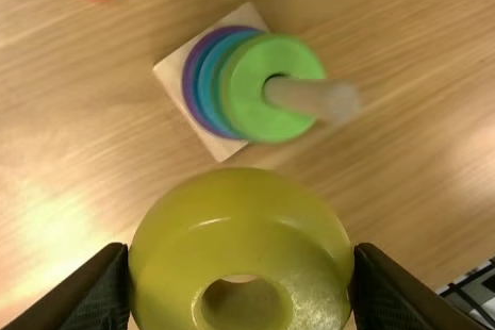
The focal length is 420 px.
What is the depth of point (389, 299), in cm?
6.6
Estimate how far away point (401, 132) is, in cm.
35.2
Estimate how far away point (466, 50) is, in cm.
35.6
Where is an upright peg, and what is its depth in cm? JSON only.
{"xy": [306, 96], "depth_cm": 15.0}
